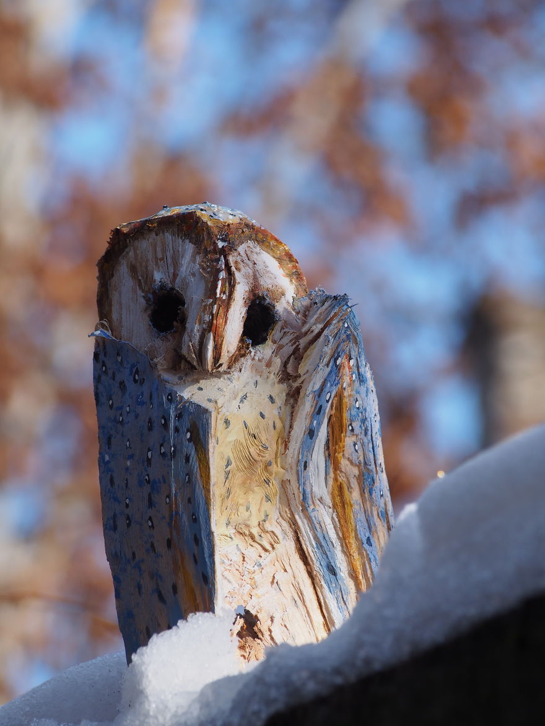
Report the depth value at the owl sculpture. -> ~43.8 cm
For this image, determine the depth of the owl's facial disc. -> ~44.0 cm
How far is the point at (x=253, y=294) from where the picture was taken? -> ~44.8 cm
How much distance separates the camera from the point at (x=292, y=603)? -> ~43.4 cm
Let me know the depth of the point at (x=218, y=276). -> ~43.7 cm
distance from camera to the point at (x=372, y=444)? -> ~46.2 cm
